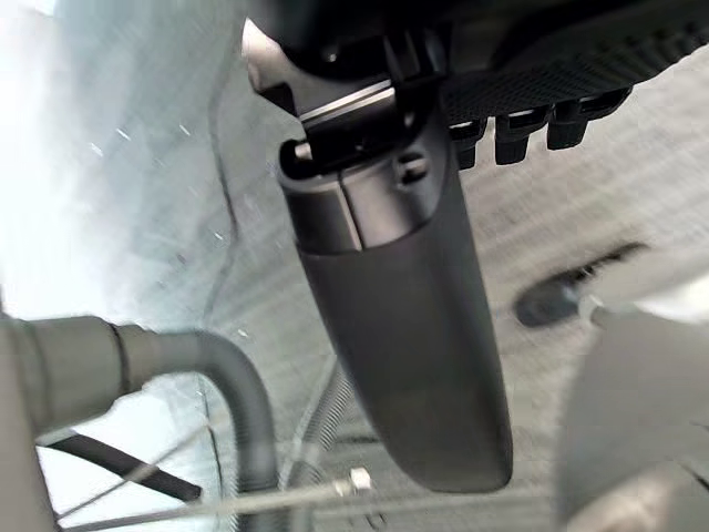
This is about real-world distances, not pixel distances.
Query: What's the distance between point (504, 204) and point (644, 241)?
Result: 8.7 inches.
Query: What's the distance between point (665, 90) and point (286, 254)?
Result: 29.2 inches.
Query: What's the distance between point (524, 359) and point (244, 285)?
Result: 24.4 inches.
Query: Estimate the camera's range to point (244, 285).
Result: 31.6 inches.
Query: what depth is point (665, 90) at
Result: 20.7 inches.
Query: Am I right that point (533, 316) is closer to the camera than point (286, 254), or not? Reply YES or NO.
Result: YES.
Query: how far away is point (524, 359) from the camera in this shot
Result: 23.9 inches.
